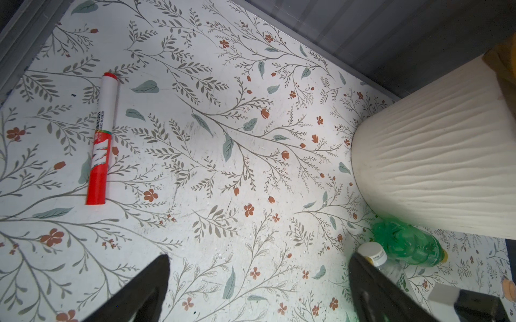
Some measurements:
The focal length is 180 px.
> Would moving the red-and-white marker at pixel [95, 198] leftward in the camera view bring it horizontally closer to the green bottle at pixel [411, 245]?
no
> Suppose the image were accidentally flipped horizontally. Would the red-and-white marker at pixel [95, 198] then show up to the right or left of the green bottle at pixel [411, 245]?
right
